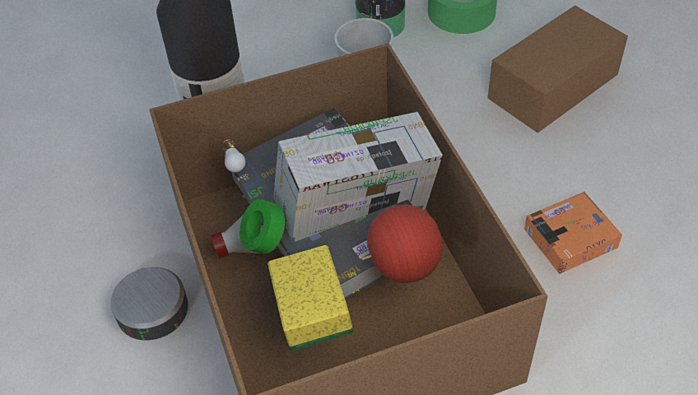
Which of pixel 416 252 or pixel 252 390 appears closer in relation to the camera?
pixel 416 252

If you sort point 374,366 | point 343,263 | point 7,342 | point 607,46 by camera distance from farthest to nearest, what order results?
point 607,46
point 7,342
point 343,263
point 374,366

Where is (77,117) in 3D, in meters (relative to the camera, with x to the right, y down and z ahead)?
(-0.388, -0.115, 1.260)

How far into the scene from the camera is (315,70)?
1.064 metres

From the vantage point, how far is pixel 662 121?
121.3 cm

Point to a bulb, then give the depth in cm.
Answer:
[233,156], 101.0 cm

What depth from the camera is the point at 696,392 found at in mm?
951

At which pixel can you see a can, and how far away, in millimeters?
(149,303), 1009 millimeters

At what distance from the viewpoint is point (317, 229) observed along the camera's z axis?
3.156ft

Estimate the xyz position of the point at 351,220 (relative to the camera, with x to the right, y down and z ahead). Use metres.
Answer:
(0.003, 0.026, 0.974)

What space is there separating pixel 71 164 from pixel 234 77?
0.280 m

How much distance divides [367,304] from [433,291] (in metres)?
0.080

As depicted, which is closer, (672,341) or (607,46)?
(672,341)

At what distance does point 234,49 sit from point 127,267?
0.298m

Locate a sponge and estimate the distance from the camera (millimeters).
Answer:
(309, 298), 868 millimeters

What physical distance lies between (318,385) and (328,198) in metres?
0.210

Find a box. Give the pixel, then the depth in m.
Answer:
(556, 67), 1.182 m

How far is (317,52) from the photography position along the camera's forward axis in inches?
52.44

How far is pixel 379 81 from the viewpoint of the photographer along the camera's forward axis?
1117 mm

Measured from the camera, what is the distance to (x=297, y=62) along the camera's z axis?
1.319 metres

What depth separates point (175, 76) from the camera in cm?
108.4
